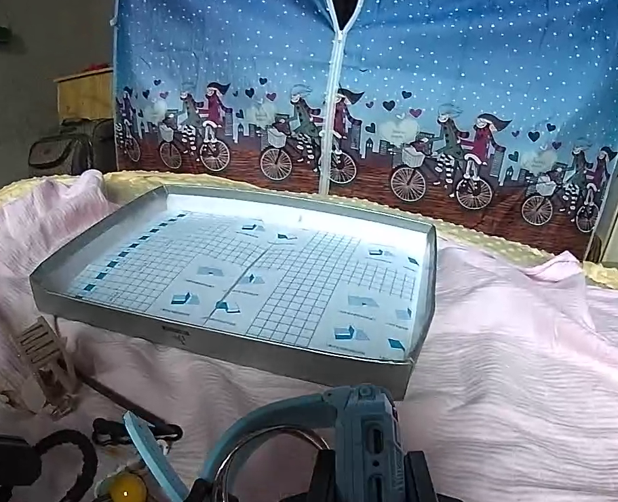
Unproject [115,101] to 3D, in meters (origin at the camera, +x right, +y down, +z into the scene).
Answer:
(-0.663, -0.546, 1.267)

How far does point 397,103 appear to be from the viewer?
1.00 metres

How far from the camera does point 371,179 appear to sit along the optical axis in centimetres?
110.4

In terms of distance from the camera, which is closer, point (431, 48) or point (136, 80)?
point (431, 48)

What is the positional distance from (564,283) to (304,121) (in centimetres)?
87.1

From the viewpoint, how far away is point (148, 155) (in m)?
1.29

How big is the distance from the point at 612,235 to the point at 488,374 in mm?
1069

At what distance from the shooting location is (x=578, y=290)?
0.34 m

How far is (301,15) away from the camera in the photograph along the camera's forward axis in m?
0.99

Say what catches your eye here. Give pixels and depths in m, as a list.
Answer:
- blue fabric wardrobe (377, 21): 0.952 m
- blue smartwatch (370, 496): 0.087 m

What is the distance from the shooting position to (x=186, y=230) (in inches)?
18.41

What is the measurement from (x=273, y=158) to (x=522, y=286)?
0.93 metres

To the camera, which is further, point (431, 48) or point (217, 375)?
point (431, 48)

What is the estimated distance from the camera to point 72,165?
128.6 cm

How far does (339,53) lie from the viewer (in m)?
1.00

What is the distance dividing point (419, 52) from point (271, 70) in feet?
1.26

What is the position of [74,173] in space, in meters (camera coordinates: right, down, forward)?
(-0.824, -0.321, 1.297)

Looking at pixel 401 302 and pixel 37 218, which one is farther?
pixel 37 218
